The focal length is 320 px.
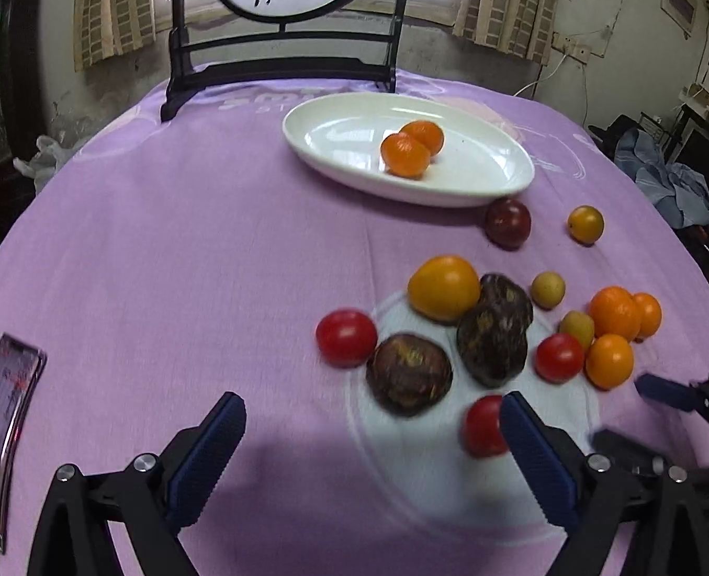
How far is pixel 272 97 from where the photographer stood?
403 millimetres

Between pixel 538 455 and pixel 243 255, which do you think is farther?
pixel 243 255

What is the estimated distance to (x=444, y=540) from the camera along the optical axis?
0.106 metres

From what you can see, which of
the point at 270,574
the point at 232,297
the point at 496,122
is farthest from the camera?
the point at 496,122

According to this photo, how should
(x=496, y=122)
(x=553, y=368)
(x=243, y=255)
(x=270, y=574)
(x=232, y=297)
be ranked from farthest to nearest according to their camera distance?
(x=496, y=122)
(x=243, y=255)
(x=232, y=297)
(x=553, y=368)
(x=270, y=574)

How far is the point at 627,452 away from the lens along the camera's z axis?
0.347 ft

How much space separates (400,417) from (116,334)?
17.4 cm

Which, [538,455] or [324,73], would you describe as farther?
[324,73]

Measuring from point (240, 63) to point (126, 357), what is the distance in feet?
1.553

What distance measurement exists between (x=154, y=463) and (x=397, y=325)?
0.143 m

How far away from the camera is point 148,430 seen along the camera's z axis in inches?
5.01

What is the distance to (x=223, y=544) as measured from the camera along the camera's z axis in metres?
0.099

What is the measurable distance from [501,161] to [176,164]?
1.145 feet

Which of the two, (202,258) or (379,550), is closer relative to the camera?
(379,550)

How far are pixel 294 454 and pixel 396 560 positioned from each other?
68mm

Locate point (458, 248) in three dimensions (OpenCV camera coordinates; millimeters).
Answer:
(76, -30, 227)

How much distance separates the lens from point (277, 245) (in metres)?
0.213

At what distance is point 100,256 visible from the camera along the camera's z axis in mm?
195

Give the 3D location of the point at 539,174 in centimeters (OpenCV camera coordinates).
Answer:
(22.2, -14.2, 32.8)

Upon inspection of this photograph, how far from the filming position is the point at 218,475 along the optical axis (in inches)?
3.27

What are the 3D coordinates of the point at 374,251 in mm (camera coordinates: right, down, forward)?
(13, -25, 217)

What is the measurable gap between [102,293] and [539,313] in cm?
30.6

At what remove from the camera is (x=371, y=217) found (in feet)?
0.786
